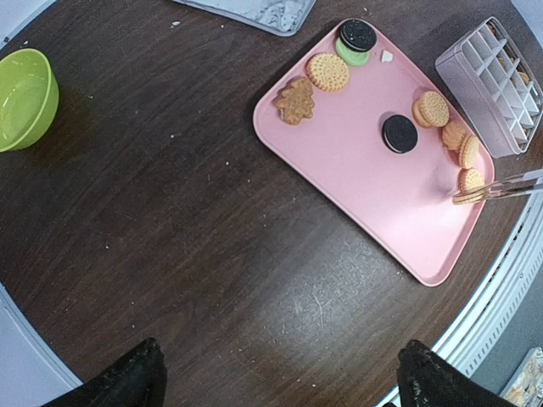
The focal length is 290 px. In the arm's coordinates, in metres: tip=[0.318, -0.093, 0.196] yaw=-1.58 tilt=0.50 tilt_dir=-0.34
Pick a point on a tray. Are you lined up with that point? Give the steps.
Tray: at (394, 194)
Going straight down, the gripper lands at: (248, 274)
Error right in the picture ≈ 0.166 m
Error up in the picture ≈ 0.085 m
Picture right, in the arm's axes = (cos(yaw), sin(yaw)) = (cos(-1.58), sin(-1.58)) = (-0.009, -1.000)
Picture up, in the arm's axes = (-sin(yaw), cos(yaw)) = (1.000, -0.009)
Move = error right × picture right + error up × picture up = 0.166 × (-0.009, -1.000) + 0.085 × (1.000, -0.009) = (0.084, -0.167) m
New position = tip + move = (0.318, -0.093) + (0.084, -0.167) = (0.402, -0.260) m
Distance to move = √(0.084² + (-0.167)²) = 0.187 m
Lined up (within 0.02 m)? 0.187 ≥ 0.02, so no
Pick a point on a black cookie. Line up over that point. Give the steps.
Black cookie: at (400, 136)
Going straight down, the gripper lands at: (248, 274)
Error right in the picture ≈ 0.172 m
Error up in the picture ≈ 0.153 m
Picture right, in the arm's axes = (cos(yaw), sin(yaw)) = (cos(-1.58), sin(-1.58)) = (-0.009, -1.000)
Picture up, in the arm's axes = (-sin(yaw), cos(yaw)) = (1.000, -0.009)
Move = error right × picture right + error up × picture up = 0.172 × (-0.009, -1.000) + 0.153 × (1.000, -0.009) = (0.151, -0.173) m
New position = tip + move = (0.318, -0.093) + (0.151, -0.173) = (0.469, -0.266) m
Distance to move = √(0.151² + (-0.173)²) = 0.230 m
Lined up already (within 0.02 m)? 0.230 ≥ 0.02, so no
